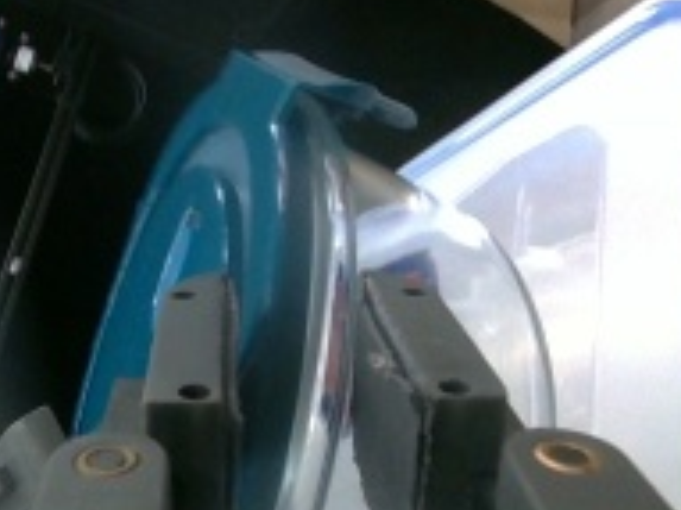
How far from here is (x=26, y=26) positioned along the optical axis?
1.426 meters

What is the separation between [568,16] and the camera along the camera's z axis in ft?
6.029

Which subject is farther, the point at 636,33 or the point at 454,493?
the point at 636,33

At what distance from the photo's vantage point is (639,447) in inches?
5.43

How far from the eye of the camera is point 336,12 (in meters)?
1.404

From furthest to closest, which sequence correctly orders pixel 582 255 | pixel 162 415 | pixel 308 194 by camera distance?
pixel 582 255 → pixel 308 194 → pixel 162 415

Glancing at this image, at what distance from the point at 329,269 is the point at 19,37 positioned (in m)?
1.509

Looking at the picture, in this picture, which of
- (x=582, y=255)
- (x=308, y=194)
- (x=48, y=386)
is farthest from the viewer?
(x=48, y=386)

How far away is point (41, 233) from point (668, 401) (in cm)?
135.9

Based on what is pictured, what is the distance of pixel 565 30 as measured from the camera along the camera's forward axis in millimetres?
1810

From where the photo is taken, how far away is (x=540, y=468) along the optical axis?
0.069m

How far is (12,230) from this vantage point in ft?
4.351

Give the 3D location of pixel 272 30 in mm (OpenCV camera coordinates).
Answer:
(-125, -402, 1405)

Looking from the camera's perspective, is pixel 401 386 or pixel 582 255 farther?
pixel 582 255

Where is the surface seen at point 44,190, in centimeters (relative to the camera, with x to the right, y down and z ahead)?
(-54.3, -11.9, 136.8)

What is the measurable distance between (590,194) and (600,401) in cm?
4.7

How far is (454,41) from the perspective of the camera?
58.49 inches

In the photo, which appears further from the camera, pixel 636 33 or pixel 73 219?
pixel 73 219

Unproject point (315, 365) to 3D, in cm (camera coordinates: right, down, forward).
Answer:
(-0.3, 1.4, 9.6)

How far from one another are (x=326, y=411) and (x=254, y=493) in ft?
0.044

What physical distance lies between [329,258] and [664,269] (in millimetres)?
76

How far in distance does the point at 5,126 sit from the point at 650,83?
141.4 centimetres

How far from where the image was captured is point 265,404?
0.096 metres
